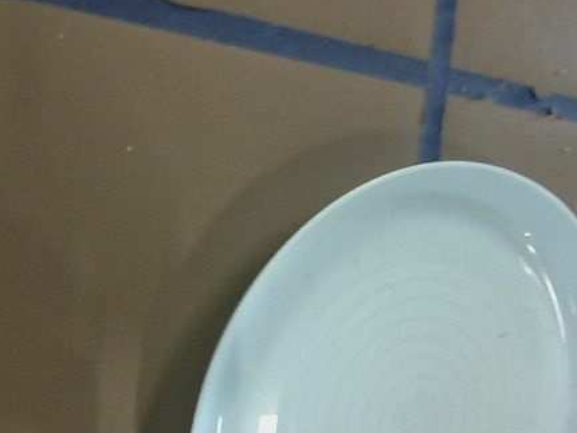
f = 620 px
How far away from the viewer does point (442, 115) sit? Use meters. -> 0.232 meters
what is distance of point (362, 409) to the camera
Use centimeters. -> 22.0 centimeters
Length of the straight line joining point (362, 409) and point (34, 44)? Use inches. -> 6.2 inches
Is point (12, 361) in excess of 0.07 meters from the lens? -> Yes
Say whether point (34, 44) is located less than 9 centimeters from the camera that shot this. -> No
